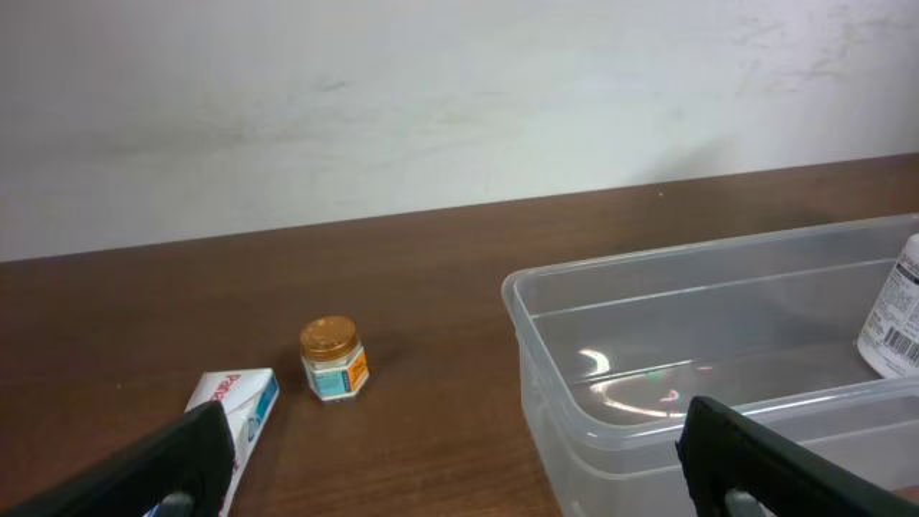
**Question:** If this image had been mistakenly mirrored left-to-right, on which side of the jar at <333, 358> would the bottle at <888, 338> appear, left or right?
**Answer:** left

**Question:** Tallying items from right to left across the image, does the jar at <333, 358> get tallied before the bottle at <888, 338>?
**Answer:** no

